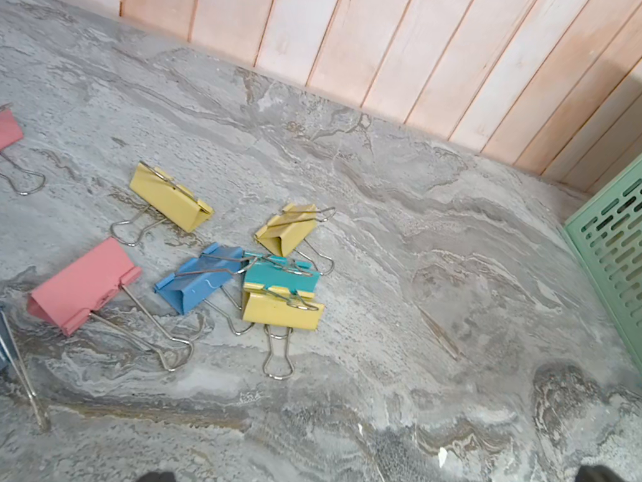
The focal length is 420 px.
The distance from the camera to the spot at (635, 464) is 0.330 m.
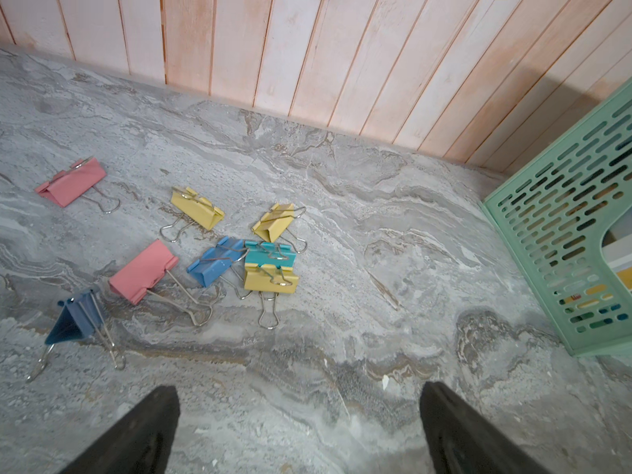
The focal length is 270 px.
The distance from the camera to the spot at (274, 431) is 0.197 m.
